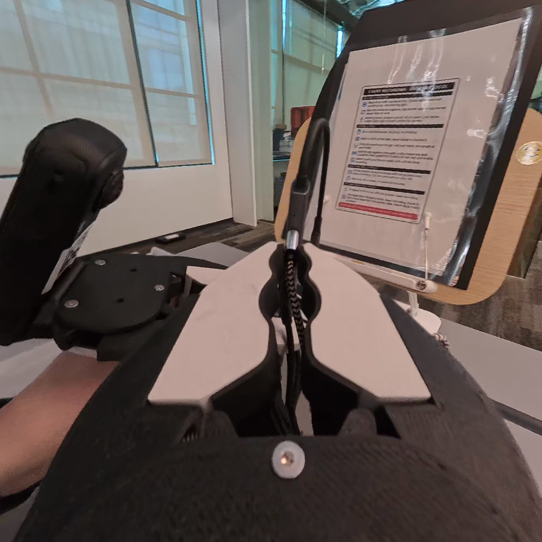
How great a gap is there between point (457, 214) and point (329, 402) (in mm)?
347

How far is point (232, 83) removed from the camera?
3.170 metres

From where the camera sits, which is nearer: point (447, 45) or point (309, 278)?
point (309, 278)

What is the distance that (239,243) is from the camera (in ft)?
10.200

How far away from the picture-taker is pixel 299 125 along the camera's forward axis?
3.867 m

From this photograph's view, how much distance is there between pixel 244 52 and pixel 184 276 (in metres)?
3.573

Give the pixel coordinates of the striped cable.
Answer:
(292, 294)

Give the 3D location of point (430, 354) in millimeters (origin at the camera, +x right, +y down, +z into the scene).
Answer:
(42, 22, 71)

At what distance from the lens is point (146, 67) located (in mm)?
2722

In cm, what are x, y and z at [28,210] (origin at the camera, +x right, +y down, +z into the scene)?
(-9.6, -2.5, 12.1)

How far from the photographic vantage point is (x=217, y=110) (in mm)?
3298

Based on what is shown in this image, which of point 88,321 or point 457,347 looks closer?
point 88,321

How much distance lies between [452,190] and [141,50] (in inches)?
130.97

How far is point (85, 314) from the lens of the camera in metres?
0.148

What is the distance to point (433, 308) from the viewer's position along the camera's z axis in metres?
1.802

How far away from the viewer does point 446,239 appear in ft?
1.087

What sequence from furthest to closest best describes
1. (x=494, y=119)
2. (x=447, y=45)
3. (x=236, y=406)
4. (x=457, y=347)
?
(x=457, y=347) > (x=447, y=45) > (x=494, y=119) > (x=236, y=406)

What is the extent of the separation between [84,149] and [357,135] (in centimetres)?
38.3
